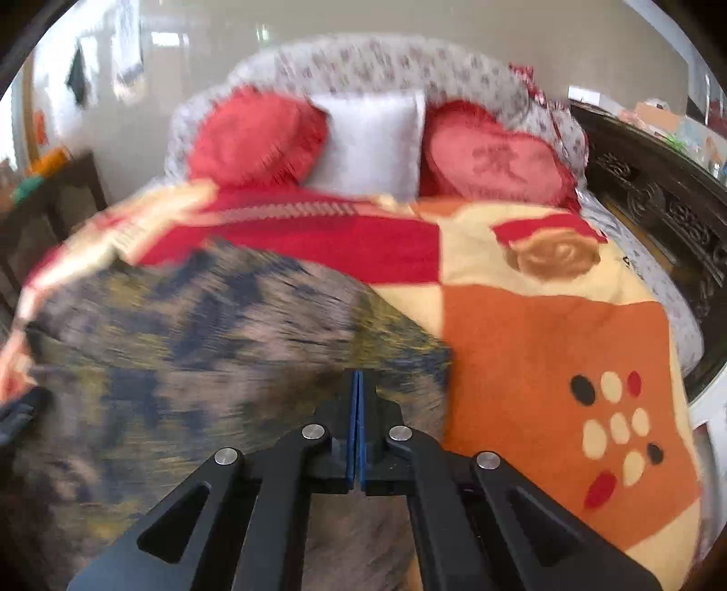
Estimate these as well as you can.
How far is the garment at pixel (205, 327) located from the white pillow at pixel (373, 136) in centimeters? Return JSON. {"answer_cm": 53.2}
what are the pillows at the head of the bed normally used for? resting your head on
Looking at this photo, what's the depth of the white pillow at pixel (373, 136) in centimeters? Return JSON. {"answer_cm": 51.8}
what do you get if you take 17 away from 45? 45 minus 17 is 28.
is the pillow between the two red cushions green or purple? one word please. white
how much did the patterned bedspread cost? i can't tell the bedspread's price from a photo.
